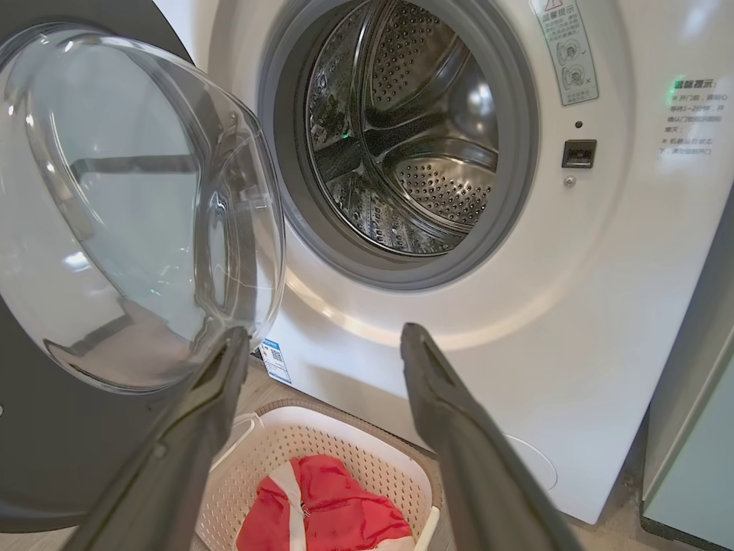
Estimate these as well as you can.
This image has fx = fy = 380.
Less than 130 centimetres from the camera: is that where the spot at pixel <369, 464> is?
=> Yes.
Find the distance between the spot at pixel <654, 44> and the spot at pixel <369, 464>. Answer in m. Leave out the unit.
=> 0.54
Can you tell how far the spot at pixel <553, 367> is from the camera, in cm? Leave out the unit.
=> 41
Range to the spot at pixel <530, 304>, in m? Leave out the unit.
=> 0.40
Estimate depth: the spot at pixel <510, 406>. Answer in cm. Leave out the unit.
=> 47
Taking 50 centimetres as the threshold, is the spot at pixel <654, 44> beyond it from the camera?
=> No.
